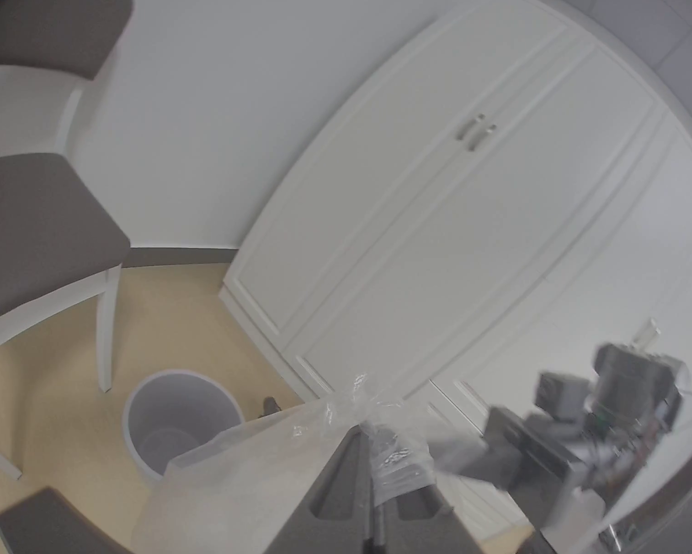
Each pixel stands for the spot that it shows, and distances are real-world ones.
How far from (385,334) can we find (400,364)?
10.4 centimetres

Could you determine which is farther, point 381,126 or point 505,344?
point 381,126

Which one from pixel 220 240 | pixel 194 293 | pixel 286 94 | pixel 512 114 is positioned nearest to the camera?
pixel 512 114

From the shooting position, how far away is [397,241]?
2.156ft

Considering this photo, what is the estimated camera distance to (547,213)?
0.487 m

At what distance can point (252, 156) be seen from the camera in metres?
0.870

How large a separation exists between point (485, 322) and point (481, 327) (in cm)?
1.8

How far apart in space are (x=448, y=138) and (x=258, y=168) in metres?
0.736

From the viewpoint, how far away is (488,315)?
1.838 feet

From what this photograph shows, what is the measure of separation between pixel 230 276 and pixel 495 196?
0.968m

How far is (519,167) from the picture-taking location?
1.682 feet

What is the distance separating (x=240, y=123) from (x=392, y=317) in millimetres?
823

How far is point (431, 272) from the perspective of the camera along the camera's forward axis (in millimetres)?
622

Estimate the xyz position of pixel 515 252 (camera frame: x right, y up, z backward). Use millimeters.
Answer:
(440, 76, -528)

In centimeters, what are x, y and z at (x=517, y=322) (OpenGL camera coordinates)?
(45.9, -11.2, -52.7)

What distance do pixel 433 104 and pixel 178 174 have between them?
0.829 meters

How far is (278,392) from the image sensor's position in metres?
0.795

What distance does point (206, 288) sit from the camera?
974 mm

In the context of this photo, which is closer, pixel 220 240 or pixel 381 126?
pixel 381 126

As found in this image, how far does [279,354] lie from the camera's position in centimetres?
85.7

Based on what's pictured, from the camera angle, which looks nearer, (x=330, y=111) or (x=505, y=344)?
(x=505, y=344)

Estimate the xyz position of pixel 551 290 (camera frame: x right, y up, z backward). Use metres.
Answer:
(0.540, -0.020, -0.488)

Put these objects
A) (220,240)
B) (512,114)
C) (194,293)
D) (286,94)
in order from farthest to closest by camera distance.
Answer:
1. (220,240)
2. (194,293)
3. (286,94)
4. (512,114)
